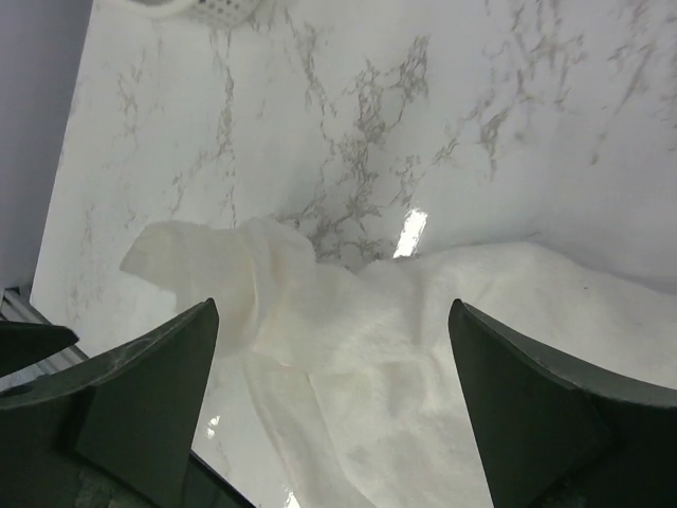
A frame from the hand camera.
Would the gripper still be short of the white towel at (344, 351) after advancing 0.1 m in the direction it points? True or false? false
